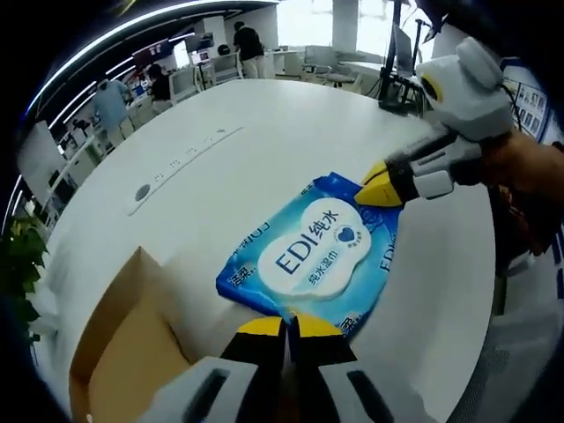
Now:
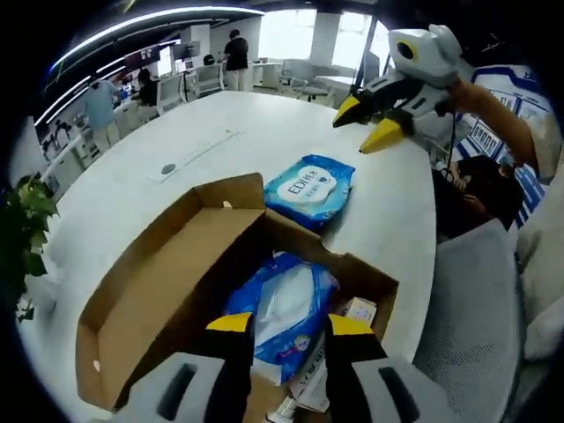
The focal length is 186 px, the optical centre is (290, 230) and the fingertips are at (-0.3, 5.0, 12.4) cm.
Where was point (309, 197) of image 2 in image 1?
[315, 285]
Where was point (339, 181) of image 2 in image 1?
[376, 238]
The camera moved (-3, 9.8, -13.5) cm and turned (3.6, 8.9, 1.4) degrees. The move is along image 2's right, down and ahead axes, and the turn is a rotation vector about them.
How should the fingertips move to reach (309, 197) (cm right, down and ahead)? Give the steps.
In image 1: (315, 285)
Lens distortion: small
With the camera's turn undone = (315, 285) rotated by (-3.6, -8.9, -1.4) degrees = (288, 297)
Parallax in y = 297 - 197 = 100 px
Pixels from centre = 297 - 230 = 67 px
Depth = (focal length · move down - pixels from centre · move ahead) / parallax = (186 · 9.8 - 67 · (-13.5)) / 100 = (1822.8 - (-904.5)) / 100 = 2727.3 / 100 = 27.3 cm
Right of the camera = (x - centre x) · depth / focal length = (309 - 290) · 27.3 / 186 = 2.8 cm
Down from the camera = (y - centre y) · depth / focal length = (197 - 230) · 27.3 / 186 = -4.8 cm
From the fingertips = (right, down, depth) - fingertips = (2.8, -4.8, 27.3) - (-0.3, 5.0, 12.4) = (3.1, -9.8, 14.9) cm
Is that point where the fingertips would close? no
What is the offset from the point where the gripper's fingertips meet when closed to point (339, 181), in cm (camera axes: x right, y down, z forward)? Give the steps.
In image 1: (376, 238)
Lens distortion: small
With the camera's turn undone = (376, 238) rotated by (-3.6, -8.9, -1.4) degrees = (344, 247)
Parallax in y = 247 - 181 = 66 px
Pixels from centre = 247 - 230 = 17 px
Depth = (focal length · move down - pixels from centre · move ahead) / parallax = (186 · 9.8 - 17 · (-13.5)) / 66 = (1822.8 - (-229.5)) / 66 = 2052.3 / 66 = 31.1 cm
Right of the camera ≈ 8.6 cm
Down from the camera ≈ -8.5 cm
From the fingertips = (right, down, depth) - fingertips = (8.6, -8.5, 31.1) - (-0.3, 5.0, 12.4) = (8.9, -13.5, 18.7) cm
Is that point where the fingertips would close? no
